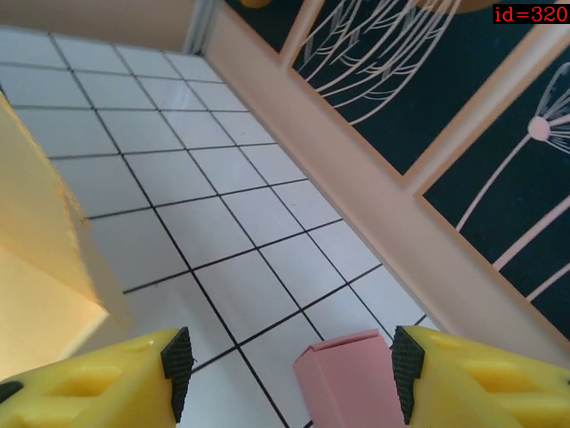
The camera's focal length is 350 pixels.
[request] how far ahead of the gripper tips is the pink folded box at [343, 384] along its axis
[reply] about 6.4 inches
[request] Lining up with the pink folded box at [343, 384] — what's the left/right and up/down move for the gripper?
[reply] 2.1 inches right, 8.7 inches down
